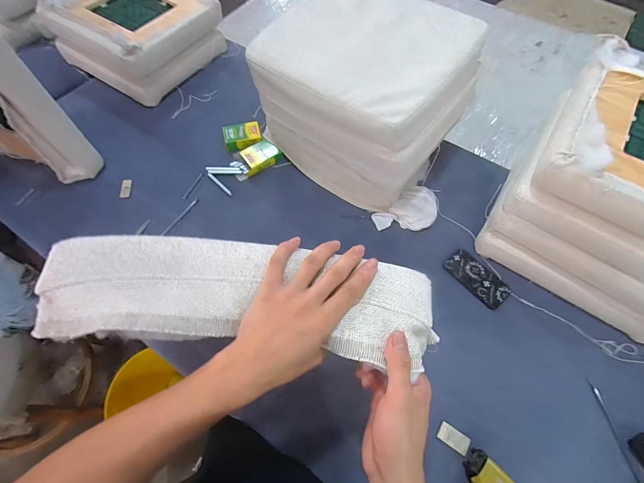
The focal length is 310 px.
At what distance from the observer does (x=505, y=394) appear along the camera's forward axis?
2.278ft

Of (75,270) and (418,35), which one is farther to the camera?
(418,35)

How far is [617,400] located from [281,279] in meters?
0.824

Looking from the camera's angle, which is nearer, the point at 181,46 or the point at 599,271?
the point at 599,271

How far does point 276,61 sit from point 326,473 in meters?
0.897

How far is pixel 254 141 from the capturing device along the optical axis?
1.015 metres

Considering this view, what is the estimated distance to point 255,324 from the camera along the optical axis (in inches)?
12.61

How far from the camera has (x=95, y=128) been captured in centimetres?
92.5

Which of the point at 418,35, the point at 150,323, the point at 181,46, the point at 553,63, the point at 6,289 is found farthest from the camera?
the point at 553,63

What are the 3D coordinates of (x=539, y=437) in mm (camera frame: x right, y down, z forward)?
(455, 410, 647)

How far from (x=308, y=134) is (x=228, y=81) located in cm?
59.4

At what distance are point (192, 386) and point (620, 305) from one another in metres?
0.893

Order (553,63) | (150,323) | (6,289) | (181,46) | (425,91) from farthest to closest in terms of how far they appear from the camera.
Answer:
1. (553,63)
2. (181,46)
3. (6,289)
4. (425,91)
5. (150,323)

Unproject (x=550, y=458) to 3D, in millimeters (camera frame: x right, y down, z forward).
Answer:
(465, 442, 631)

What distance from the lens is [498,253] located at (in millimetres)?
815

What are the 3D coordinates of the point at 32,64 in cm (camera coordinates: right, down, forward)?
(-123.8, -75.6, 132.5)

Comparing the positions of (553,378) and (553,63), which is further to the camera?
(553,63)

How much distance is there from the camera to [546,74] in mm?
1550

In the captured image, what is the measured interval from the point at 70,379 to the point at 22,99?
4.225 ft

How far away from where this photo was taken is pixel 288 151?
1002mm

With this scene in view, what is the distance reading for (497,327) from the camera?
0.745m

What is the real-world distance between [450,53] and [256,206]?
63.2 cm

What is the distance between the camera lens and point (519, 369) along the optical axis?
0.701 m
